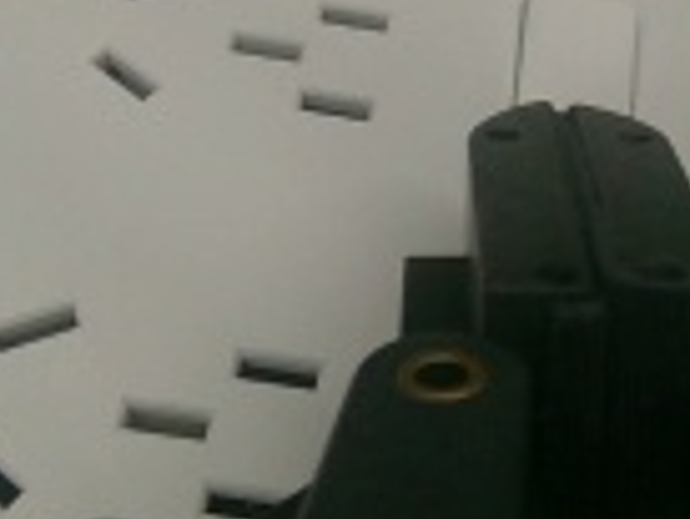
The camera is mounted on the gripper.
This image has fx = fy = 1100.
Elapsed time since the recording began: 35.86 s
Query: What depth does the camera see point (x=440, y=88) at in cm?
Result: 12.2
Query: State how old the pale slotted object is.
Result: The photo doesn't show how old it is, so I can't tell.
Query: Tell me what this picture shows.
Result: A dark gripper with a brass-coloured ring is seen close up over a pale surface with rectangular slots cut into it.
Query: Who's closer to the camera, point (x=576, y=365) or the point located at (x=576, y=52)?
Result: point (x=576, y=365)
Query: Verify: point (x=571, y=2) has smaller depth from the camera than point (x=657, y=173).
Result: no
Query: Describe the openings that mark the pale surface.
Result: Scattered narrow rectangular slots
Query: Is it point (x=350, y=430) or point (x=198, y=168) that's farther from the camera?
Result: point (x=198, y=168)
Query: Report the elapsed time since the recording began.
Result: The elapsed time is 35.86 s.
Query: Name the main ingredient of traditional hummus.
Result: Chickpeas
